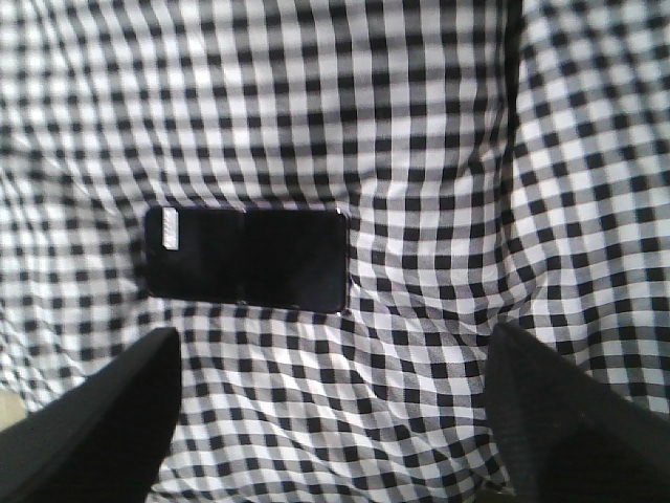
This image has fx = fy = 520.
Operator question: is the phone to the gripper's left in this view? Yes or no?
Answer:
yes
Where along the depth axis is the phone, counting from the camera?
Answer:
387 millimetres
